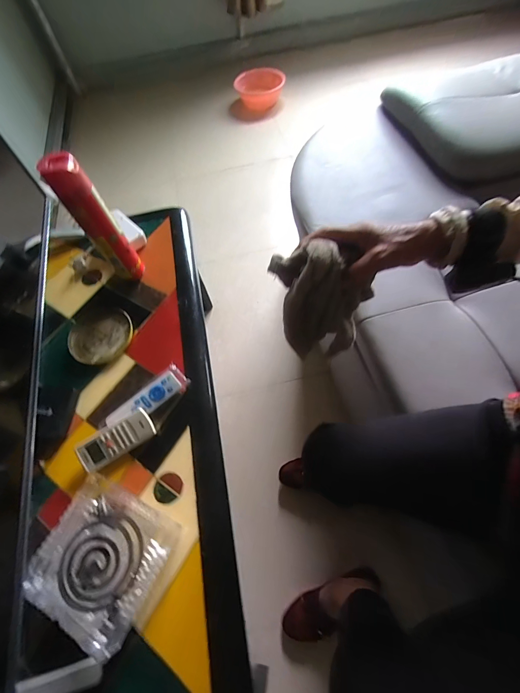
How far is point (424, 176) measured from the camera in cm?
81.7

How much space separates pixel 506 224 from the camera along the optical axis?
0.359 m

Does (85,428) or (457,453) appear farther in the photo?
(85,428)

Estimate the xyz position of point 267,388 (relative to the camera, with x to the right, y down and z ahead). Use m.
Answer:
(0.026, 0.140, 1.071)

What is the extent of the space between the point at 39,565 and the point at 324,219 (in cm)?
90.9

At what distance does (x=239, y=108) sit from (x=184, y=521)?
224.9 cm

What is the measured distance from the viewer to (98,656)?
1.397 ft

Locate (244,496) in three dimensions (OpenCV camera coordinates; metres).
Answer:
(-0.045, 0.422, 0.901)

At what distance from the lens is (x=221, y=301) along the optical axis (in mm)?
1266

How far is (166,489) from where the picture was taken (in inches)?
21.41

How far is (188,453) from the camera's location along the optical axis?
0.572 metres

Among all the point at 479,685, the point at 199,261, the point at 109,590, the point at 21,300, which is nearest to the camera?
the point at 479,685

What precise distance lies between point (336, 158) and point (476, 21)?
78.18 inches

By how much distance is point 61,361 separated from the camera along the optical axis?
0.667 meters

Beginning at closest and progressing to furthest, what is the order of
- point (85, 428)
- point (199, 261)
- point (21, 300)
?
point (85, 428) → point (21, 300) → point (199, 261)

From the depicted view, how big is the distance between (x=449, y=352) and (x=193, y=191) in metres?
1.627

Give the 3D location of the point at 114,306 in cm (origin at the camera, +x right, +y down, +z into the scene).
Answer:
(-33.8, -9.3, 74.3)

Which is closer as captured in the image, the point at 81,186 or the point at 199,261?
the point at 81,186

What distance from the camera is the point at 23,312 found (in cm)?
76.8

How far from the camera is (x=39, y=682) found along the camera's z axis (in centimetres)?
42.1

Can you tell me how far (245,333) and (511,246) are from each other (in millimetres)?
887

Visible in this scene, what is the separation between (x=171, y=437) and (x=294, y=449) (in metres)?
0.494

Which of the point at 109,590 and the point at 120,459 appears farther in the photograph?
the point at 120,459
